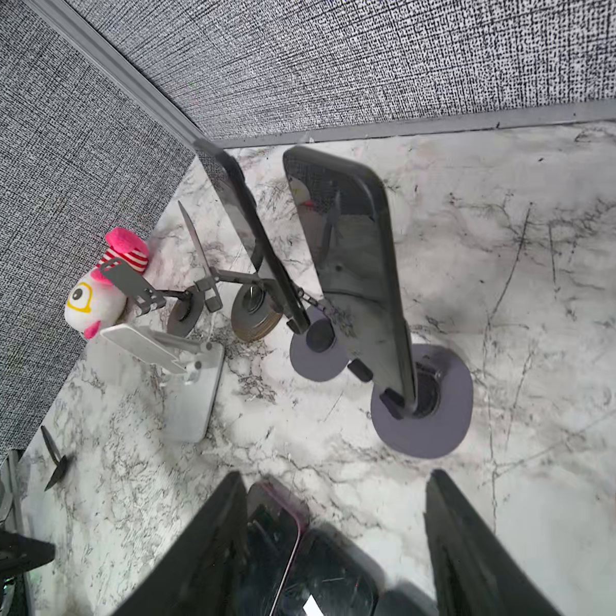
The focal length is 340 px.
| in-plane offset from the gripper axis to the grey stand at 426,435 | 7 cm right and 12 cm down |
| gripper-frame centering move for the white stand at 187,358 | 17 cm left and 16 cm down |
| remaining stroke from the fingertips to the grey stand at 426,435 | 12 cm |
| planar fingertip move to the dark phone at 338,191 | 0 cm right and 6 cm up |
